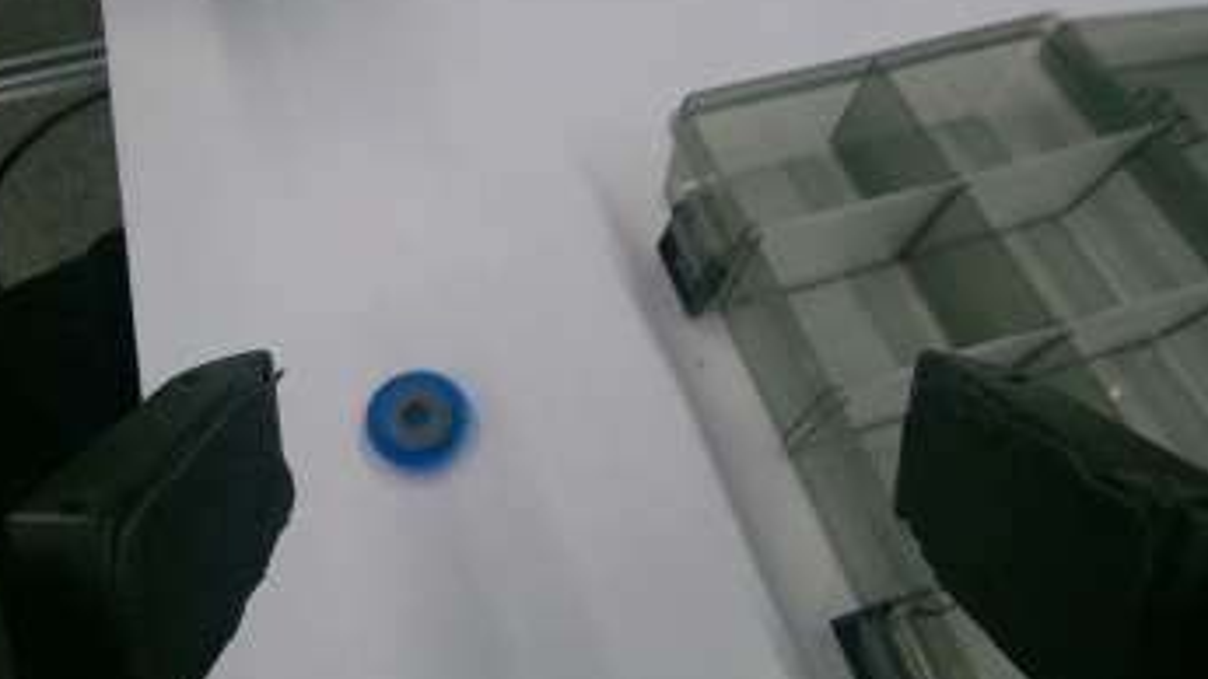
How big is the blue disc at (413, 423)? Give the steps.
True size ≈ 2.8 cm
Opposite edges: (382, 455), (454, 384)
Size in pixels = √((454 - 382)² + (455 - 384)²) = 101 px
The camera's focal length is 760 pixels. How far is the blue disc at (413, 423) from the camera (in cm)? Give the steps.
Distance = focal length · true size / size in pixels = 760 · 2.8 / 101 = 21.1 cm
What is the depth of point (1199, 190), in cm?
21.0
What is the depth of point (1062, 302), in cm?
23.8
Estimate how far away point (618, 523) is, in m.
0.21
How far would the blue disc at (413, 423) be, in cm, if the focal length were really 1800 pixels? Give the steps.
Distance = focal length · true size / size in pixels = 1800 · 2.8 / 101 = 49.9 cm
